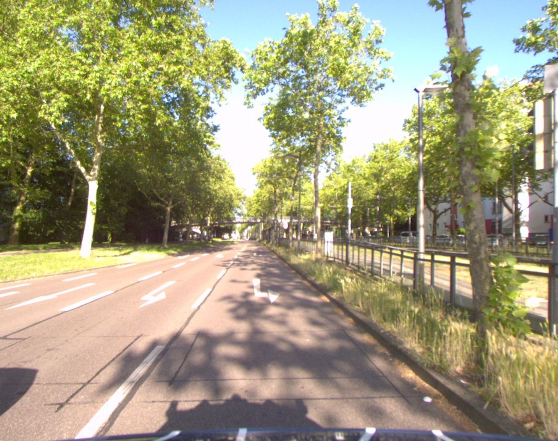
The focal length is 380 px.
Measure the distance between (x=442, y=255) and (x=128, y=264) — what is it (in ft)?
64.3

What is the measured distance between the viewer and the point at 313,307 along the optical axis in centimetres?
865

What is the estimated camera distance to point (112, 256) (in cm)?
2585

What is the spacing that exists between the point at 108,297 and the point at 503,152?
10.1 metres

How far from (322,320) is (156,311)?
3.89m

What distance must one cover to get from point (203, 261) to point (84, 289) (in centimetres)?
1315

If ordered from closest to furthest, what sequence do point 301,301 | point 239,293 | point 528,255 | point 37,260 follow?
point 301,301 → point 239,293 → point 37,260 → point 528,255

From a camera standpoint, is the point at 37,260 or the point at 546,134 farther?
the point at 37,260

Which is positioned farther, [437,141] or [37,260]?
[437,141]

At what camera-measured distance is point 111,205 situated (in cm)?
4370

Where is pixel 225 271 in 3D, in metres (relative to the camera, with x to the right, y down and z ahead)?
(-2.63, 2.41, 17.38)

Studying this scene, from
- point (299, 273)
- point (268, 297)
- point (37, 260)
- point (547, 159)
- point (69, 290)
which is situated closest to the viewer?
point (547, 159)

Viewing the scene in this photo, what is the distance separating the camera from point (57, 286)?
13.0 meters

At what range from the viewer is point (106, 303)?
962 centimetres

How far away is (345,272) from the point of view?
1311cm

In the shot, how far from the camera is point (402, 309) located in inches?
261

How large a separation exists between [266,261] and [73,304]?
14293 mm

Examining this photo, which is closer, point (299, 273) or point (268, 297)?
point (268, 297)

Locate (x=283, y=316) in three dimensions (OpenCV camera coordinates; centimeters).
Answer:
(2, 197, 769)

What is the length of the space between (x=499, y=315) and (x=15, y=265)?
18770mm

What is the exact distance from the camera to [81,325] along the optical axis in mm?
7206

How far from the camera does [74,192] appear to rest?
3832 centimetres

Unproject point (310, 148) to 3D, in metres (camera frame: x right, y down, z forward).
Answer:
(1.49, -3.81, 20.63)
